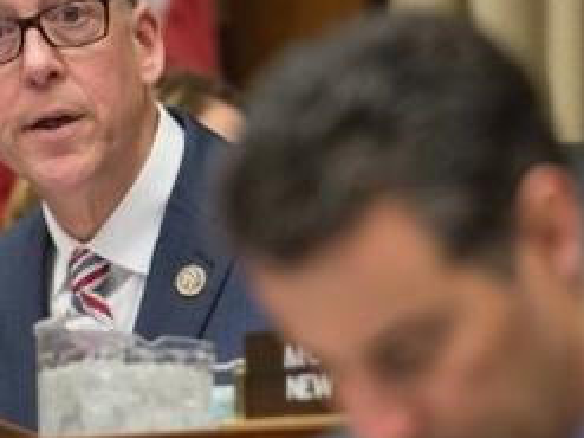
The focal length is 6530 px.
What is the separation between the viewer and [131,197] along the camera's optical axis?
9.44m

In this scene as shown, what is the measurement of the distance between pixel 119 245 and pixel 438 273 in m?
4.86

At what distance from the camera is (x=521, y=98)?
15.8 feet

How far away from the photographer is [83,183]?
9.38 meters

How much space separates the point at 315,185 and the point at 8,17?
4.98 metres

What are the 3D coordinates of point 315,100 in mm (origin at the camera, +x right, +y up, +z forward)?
(17, 84, 4637)

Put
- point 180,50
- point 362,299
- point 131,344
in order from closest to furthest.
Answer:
point 362,299, point 131,344, point 180,50

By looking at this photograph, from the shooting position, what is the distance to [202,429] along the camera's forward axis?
24.5 feet

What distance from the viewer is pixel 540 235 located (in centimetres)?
478

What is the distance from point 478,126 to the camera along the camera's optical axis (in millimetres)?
4715

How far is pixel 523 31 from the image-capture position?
37.8 feet

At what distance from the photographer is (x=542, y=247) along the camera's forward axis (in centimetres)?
479

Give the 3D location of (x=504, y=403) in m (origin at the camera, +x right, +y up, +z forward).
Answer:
(0.15, -0.13, 4.67)

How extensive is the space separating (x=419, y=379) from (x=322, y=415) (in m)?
2.77

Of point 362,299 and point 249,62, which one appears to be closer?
point 362,299

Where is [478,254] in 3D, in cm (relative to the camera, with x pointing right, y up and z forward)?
(13, -3, 463)

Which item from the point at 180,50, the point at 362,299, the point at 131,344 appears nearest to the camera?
the point at 362,299

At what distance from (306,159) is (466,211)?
4.7 inches

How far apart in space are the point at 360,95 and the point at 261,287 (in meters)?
0.19

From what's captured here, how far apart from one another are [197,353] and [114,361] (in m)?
0.10

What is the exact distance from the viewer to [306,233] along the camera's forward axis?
457 cm

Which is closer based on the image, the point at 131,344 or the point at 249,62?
the point at 131,344

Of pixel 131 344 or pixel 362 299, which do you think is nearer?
pixel 362 299
